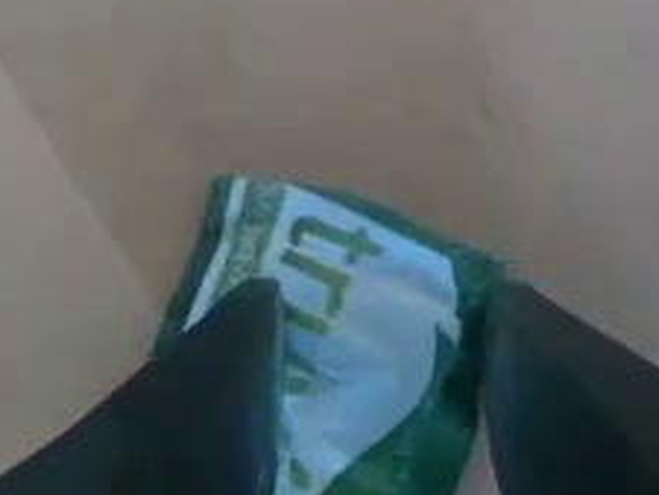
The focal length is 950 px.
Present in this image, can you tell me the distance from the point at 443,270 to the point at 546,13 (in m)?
0.03

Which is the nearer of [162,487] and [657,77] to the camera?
[162,487]

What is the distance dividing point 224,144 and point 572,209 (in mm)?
39

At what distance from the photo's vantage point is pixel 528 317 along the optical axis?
9.5 cm

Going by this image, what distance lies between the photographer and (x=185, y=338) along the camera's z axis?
0.09m

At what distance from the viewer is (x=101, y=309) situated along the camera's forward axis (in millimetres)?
107

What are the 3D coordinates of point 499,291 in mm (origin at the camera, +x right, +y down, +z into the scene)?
(18, 5, 104)

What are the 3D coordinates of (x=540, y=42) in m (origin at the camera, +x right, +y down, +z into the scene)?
(0.022, -0.022, 0.101)

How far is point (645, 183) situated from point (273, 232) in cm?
4.1

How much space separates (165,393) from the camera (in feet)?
0.25

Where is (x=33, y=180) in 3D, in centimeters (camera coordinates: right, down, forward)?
(-3.3, -0.8, 10.5)

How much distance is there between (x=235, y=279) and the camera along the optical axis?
3.95 inches

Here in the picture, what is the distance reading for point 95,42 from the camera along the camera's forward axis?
0.10m

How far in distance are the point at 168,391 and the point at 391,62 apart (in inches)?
1.78

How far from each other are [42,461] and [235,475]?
15 millimetres

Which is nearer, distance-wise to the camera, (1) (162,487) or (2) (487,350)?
(1) (162,487)

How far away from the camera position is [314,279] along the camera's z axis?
0.10m

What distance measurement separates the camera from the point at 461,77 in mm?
102

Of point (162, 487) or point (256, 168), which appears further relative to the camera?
point (256, 168)

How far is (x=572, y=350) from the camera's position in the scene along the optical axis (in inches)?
3.41

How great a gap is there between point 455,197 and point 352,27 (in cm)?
2.2
